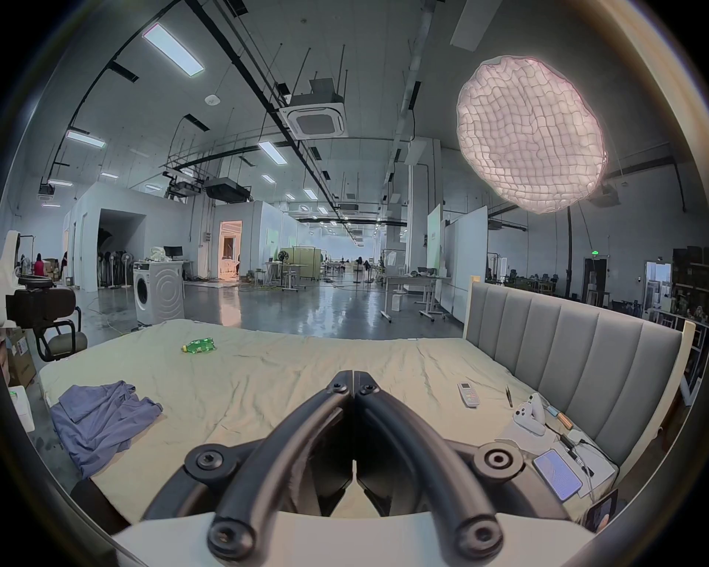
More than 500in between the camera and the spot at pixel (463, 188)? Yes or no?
No
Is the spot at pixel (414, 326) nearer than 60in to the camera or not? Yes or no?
No
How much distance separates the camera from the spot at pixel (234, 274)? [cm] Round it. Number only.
709
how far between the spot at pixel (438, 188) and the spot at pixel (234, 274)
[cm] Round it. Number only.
777
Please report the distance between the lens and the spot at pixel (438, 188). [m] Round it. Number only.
5.88
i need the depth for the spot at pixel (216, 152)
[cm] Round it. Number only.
572
